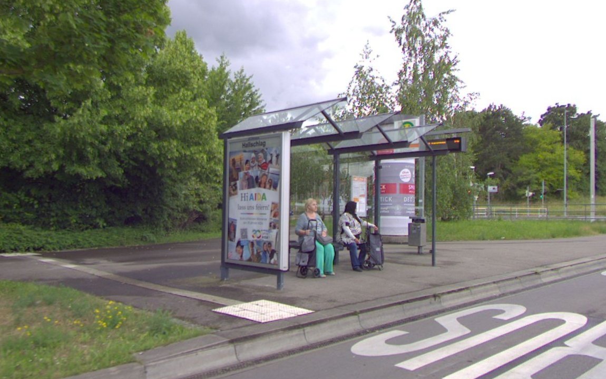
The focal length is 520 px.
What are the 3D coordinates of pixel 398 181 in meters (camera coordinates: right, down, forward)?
(3.05, -0.27, 17.89)

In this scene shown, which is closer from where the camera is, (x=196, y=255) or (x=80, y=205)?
(x=196, y=255)

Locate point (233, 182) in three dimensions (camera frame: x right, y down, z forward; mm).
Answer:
(-1150, -106, 8561)

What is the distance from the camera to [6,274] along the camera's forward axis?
8.79 metres

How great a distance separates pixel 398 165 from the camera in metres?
17.9

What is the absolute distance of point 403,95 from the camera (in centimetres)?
2058

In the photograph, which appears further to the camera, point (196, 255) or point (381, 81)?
point (381, 81)

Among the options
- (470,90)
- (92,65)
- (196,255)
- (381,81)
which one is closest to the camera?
(92,65)

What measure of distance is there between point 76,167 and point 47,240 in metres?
2.14

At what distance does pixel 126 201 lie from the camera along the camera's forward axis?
18.0 m

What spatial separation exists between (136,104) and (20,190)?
414 cm

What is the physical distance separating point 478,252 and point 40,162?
1169 centimetres

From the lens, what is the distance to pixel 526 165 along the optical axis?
276 ft

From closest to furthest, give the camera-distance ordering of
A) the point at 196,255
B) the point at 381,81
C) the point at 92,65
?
1. the point at 92,65
2. the point at 196,255
3. the point at 381,81

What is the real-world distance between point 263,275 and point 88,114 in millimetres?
7297

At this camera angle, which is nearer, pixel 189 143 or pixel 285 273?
pixel 285 273

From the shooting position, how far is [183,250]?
1357 centimetres

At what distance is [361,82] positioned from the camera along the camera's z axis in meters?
22.3

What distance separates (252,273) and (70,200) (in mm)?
9007

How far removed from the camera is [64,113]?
15508mm

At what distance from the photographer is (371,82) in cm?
2296

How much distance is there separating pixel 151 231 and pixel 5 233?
6055mm

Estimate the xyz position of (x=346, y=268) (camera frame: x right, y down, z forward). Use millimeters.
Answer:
(793, 1446, 10231)
